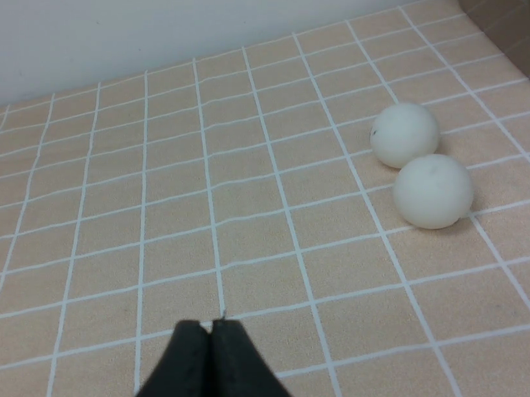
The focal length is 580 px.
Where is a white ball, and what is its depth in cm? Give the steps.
Position in the image: (431, 186)
Opposite edges: (424, 156), (442, 228)
Apparent span = sqrt((442 - 424)**2 + (228 - 156)**2) = 74 px
Actual span ~ 3.8 cm
Depth = focal length * actual span / apparent span = 580 * 3.8 / 74 = 29.8 cm
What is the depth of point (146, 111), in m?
0.50
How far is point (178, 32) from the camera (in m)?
0.55
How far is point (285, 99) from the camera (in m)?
0.46
